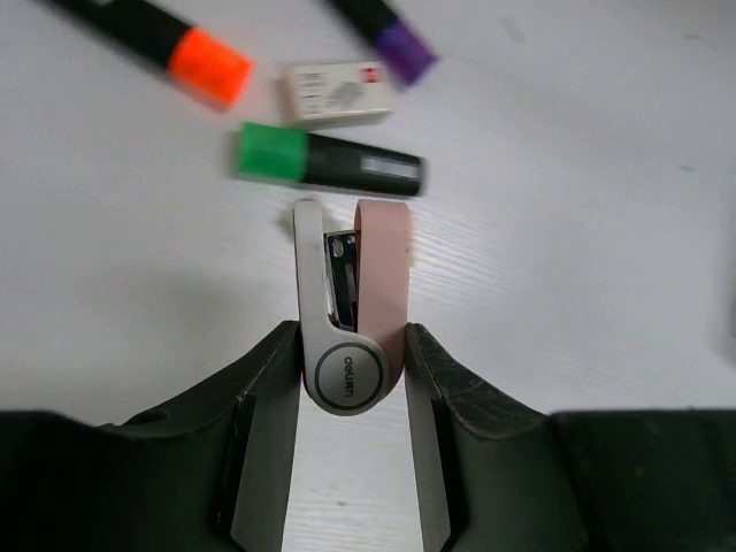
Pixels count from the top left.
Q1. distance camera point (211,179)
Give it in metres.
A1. Approximately 0.231 metres

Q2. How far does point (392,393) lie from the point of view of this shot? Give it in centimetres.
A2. Approximately 26.0 centimetres

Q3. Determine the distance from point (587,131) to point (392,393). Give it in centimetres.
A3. Approximately 23.4 centimetres

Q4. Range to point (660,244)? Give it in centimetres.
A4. Approximately 34.3 centimetres

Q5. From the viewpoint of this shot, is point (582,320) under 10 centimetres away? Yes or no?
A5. No

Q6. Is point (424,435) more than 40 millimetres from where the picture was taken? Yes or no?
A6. Yes

